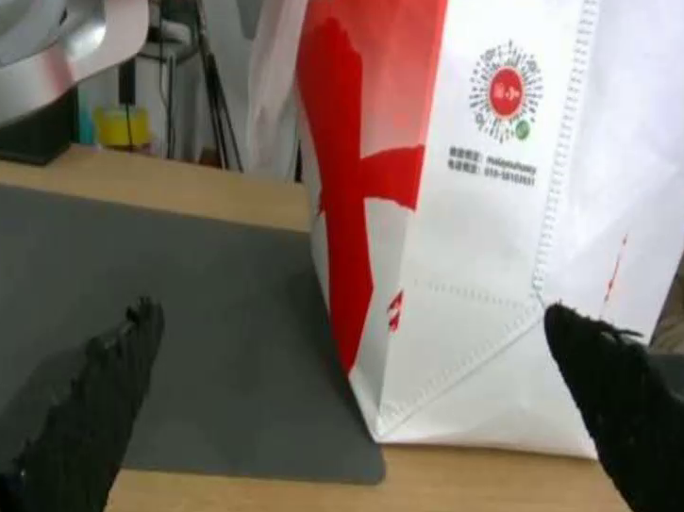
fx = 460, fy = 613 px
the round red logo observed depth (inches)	10.4
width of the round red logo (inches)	0.8
